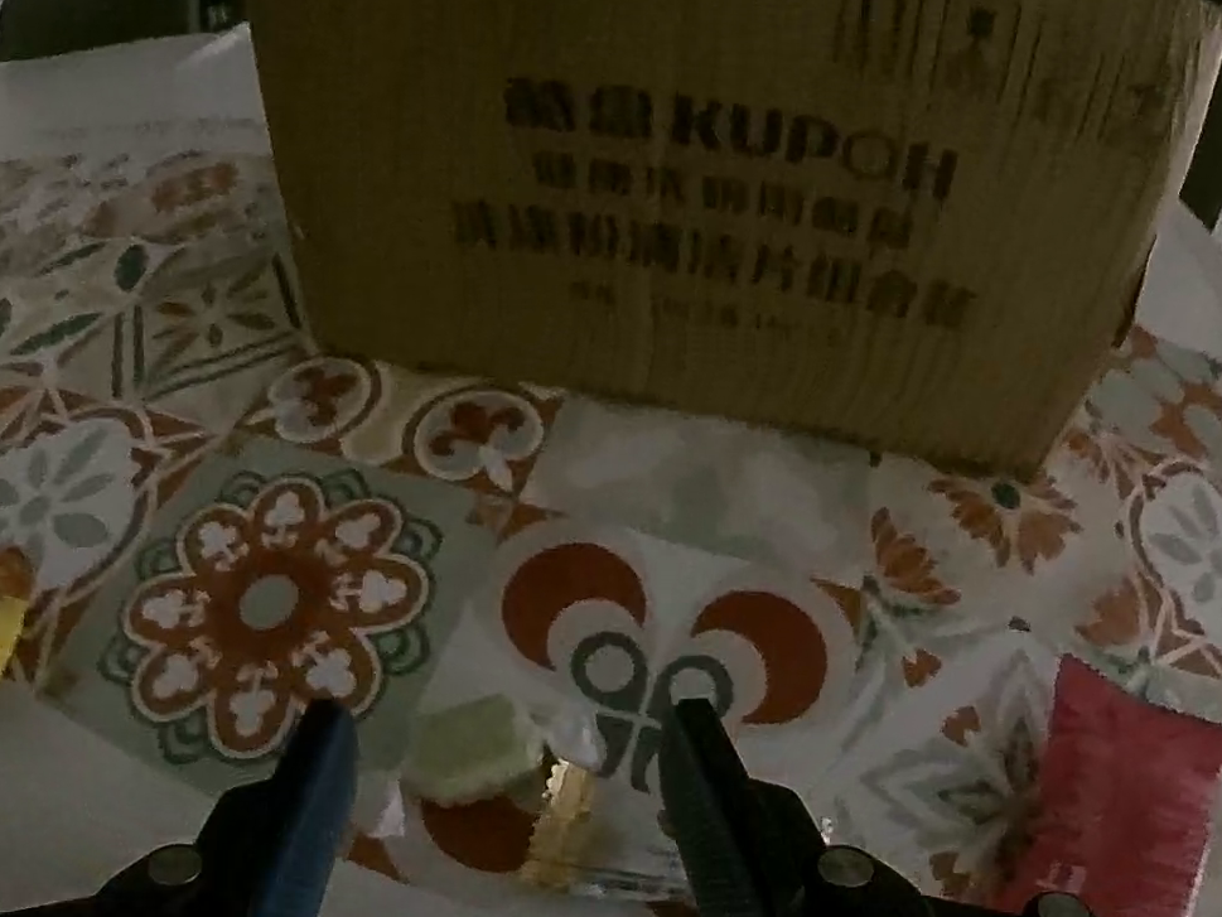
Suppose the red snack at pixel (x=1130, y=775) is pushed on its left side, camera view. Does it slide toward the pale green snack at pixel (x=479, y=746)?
no
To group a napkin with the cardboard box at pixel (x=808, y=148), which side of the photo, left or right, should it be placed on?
right
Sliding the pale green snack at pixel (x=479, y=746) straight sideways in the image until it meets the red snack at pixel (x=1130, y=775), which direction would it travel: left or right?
right
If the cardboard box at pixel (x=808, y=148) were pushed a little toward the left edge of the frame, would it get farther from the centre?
no
